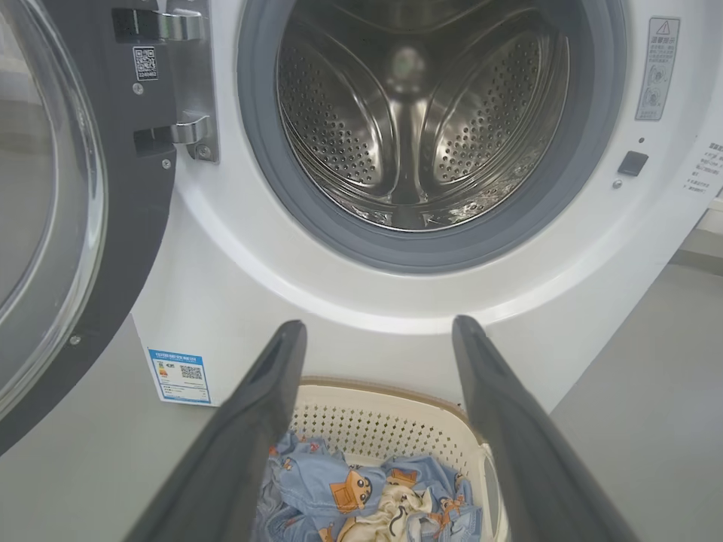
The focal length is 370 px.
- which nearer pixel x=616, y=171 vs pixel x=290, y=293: Pixel x=616, y=171
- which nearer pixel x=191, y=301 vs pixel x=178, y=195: Pixel x=178, y=195
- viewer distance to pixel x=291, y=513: 16.5 inches
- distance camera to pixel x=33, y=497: 17.7 inches
